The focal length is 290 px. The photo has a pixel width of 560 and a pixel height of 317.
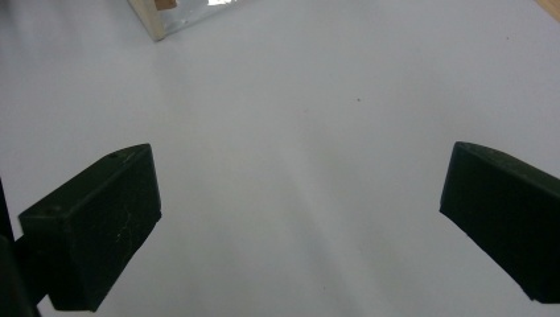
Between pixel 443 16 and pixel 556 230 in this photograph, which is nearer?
pixel 556 230

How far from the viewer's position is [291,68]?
0.256 m

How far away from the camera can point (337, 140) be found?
0.231 m

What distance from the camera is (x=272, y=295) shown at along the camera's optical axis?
198 millimetres

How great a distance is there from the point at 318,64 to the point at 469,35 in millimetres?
142

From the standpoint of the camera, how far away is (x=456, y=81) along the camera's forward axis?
246 mm

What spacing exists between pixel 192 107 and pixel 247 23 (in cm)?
10.1

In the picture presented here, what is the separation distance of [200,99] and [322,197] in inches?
5.26

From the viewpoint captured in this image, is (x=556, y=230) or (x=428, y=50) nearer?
(x=556, y=230)

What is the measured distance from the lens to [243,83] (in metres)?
0.252

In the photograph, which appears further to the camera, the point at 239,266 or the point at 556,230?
the point at 239,266

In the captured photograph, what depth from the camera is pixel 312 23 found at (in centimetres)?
27.1

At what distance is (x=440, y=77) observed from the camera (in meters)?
0.247

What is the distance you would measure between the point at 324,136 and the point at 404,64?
0.102 metres

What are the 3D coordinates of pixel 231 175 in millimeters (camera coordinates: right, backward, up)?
(-37, -226, -12)

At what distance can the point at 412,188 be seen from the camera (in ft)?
0.710

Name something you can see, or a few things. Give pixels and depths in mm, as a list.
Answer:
- box [156, 16]: 250 mm

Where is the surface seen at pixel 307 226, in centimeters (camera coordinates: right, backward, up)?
(2.1, -21.1, -4.9)
